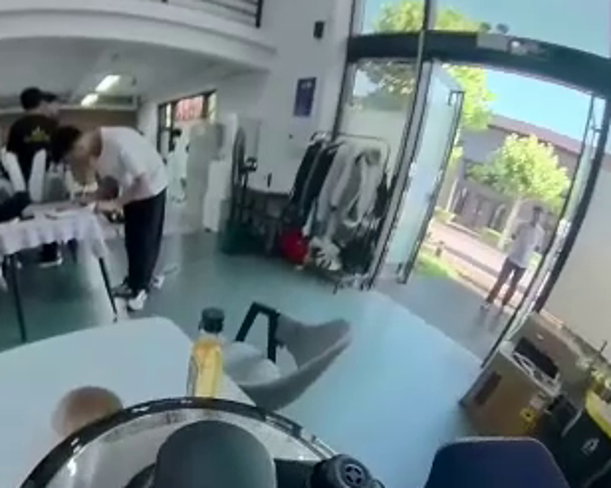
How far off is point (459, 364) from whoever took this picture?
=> 122.7 inches
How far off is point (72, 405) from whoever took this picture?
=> 15.1 inches
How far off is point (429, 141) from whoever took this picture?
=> 158.1 inches
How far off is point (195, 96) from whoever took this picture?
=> 263.5 inches
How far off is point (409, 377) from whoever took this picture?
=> 102.3 inches
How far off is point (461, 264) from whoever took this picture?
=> 166.3 inches
